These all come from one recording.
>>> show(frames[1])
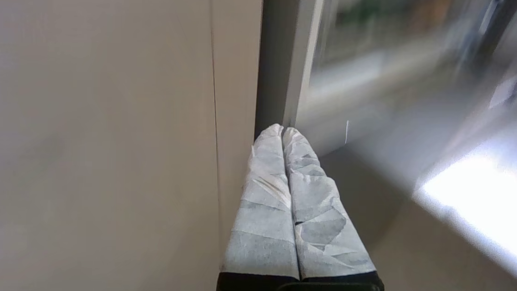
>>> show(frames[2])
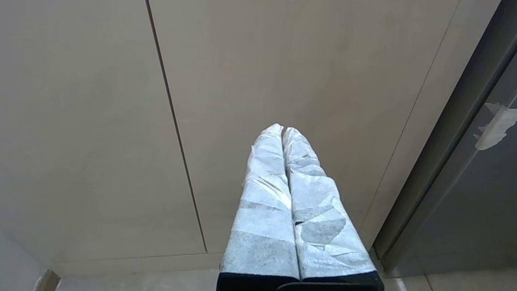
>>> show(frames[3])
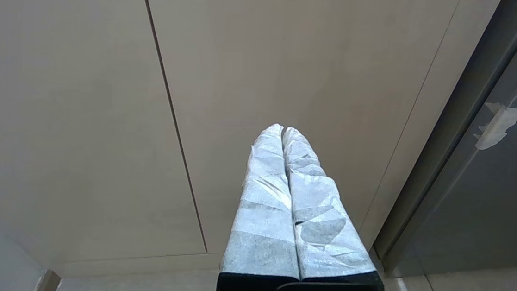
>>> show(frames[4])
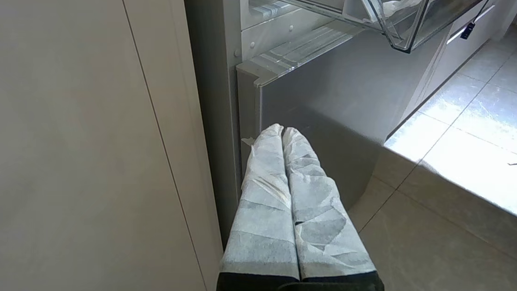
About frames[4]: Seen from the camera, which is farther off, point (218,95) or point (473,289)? When point (218,95) and point (473,289) are compared by camera distance, the farther is point (473,289).
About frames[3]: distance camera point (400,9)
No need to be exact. From where the picture was taken, point (400,9) is about 0.39 metres away.
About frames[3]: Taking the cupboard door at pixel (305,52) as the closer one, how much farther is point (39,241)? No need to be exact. How much farther point (39,241) is than the cupboard door at pixel (305,52) from the camera: 0.28 metres.
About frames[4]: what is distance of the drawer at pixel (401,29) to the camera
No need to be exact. From where the picture was taken, the drawer at pixel (401,29) is about 0.42 metres away.
